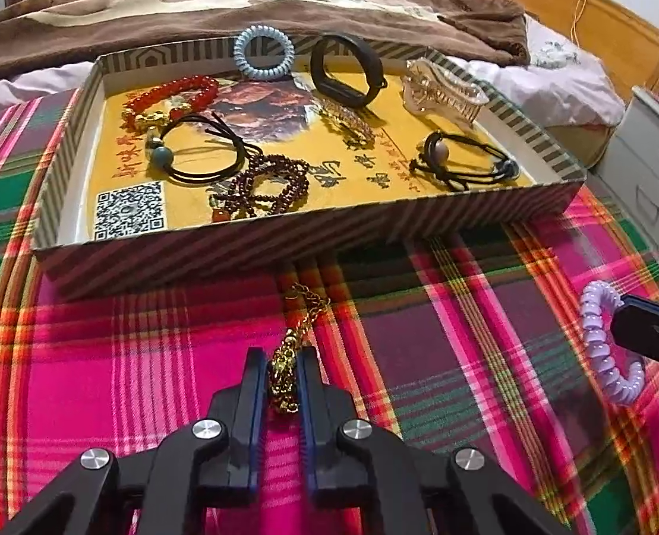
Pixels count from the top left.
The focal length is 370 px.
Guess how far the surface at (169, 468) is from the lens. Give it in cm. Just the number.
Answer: 6.2
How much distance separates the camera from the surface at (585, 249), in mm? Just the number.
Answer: 217
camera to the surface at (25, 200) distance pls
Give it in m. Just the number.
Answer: 0.159
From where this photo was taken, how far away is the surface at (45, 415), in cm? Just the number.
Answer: 9.7
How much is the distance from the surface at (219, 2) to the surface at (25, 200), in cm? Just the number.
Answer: 75.3
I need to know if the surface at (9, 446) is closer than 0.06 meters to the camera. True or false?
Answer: False
